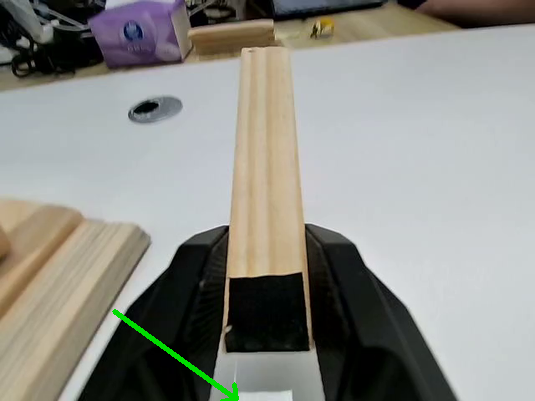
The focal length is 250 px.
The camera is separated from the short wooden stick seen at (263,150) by 12 cm.
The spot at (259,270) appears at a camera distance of 9 cm.
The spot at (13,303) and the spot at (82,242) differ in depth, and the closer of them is the spot at (13,303).
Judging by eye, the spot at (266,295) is 9 cm from the camera.
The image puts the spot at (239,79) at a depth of 15 cm.
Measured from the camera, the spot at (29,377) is 10 cm away.
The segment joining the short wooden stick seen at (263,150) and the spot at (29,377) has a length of 14 cm.
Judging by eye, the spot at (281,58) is 16 cm from the camera.
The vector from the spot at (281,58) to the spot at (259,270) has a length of 13 cm.
